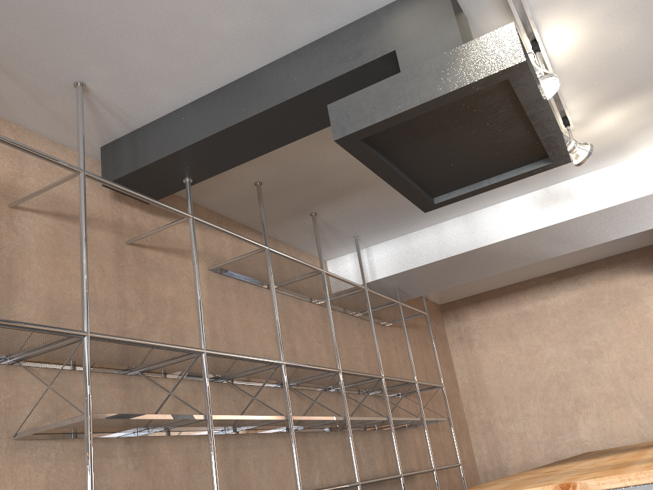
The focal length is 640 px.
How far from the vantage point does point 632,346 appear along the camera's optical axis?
18.8ft

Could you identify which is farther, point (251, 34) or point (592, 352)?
point (592, 352)

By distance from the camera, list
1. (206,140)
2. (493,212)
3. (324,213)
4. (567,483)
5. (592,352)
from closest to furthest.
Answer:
(567,483) → (206,140) → (324,213) → (493,212) → (592,352)

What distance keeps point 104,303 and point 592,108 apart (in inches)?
95.3

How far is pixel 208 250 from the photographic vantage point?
3350 mm

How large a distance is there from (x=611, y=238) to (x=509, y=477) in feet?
8.61

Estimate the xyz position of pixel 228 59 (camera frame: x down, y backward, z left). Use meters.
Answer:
(-0.67, -2.32, 0.36)

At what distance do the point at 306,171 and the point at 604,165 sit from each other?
1.83m

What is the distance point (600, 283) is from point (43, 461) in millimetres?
5238

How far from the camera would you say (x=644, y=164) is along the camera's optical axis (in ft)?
12.1

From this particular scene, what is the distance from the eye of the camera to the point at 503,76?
1674 mm

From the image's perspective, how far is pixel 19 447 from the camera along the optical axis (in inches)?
82.3

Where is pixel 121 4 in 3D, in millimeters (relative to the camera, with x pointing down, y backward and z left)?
(-747, -1992, 637)

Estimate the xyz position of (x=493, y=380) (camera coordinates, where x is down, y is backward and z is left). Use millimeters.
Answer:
(1337, -6269, -1642)

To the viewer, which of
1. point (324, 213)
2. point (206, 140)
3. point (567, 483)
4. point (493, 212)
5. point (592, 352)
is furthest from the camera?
point (592, 352)

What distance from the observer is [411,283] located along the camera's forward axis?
15.0 feet

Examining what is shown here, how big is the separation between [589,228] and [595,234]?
0.57 ft

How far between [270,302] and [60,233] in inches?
57.6

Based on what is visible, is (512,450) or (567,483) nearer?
(567,483)

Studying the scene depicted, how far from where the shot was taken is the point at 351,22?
87.9 inches

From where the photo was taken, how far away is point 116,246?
276 centimetres

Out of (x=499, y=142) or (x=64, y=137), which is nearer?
(x=499, y=142)

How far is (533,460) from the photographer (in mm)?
5922
